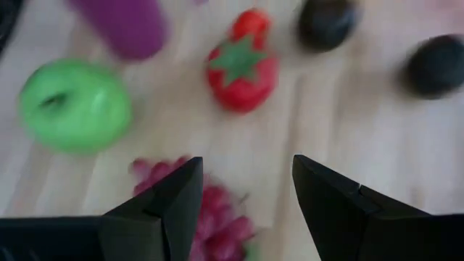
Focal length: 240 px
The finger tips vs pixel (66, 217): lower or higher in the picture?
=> higher
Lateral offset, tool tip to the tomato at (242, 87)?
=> 0.2cm left
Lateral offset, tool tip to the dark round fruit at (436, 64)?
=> 16.2cm right
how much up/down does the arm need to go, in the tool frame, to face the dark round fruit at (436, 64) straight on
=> 3.7cm up
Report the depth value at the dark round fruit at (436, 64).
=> 19.7cm
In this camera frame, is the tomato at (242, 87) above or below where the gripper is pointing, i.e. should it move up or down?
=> up
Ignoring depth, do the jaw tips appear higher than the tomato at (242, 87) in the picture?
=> no
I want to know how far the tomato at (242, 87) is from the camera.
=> 18.4cm
